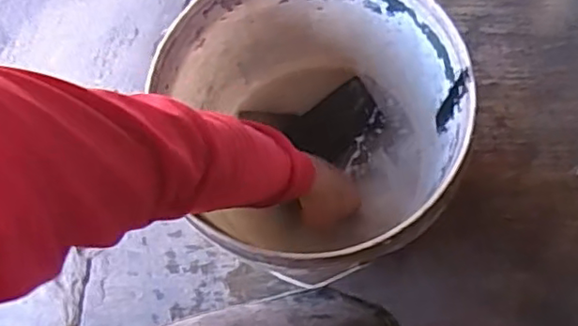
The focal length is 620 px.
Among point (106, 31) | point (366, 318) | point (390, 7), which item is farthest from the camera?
point (106, 31)

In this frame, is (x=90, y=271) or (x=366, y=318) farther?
(x=90, y=271)

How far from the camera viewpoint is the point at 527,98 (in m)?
0.863

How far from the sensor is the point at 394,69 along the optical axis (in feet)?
2.501

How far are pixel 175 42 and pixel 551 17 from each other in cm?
58.5

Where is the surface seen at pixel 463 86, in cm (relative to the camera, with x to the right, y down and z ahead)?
(16.3, -7.1, 57.0)

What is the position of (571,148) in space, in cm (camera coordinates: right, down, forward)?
(38.7, -1.9, 83.7)

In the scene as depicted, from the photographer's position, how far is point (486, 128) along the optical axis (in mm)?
853

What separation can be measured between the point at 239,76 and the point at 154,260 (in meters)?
0.278

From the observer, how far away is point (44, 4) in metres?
1.034

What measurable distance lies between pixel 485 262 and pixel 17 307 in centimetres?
61.4

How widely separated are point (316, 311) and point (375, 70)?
348 millimetres

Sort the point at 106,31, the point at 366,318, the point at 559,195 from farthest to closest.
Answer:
the point at 106,31 → the point at 559,195 → the point at 366,318

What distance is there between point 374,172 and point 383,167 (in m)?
0.012

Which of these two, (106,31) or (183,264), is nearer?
(183,264)

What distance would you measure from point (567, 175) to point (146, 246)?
1.885ft

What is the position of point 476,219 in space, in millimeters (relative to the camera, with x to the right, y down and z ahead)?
(253, 75, 835)

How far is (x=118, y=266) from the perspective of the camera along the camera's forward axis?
2.795 ft

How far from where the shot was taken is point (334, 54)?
0.786 m

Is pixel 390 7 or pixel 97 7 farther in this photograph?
pixel 97 7

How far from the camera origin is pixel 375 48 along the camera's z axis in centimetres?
73.1

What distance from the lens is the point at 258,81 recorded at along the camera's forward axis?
0.804 metres

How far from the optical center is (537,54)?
880 millimetres
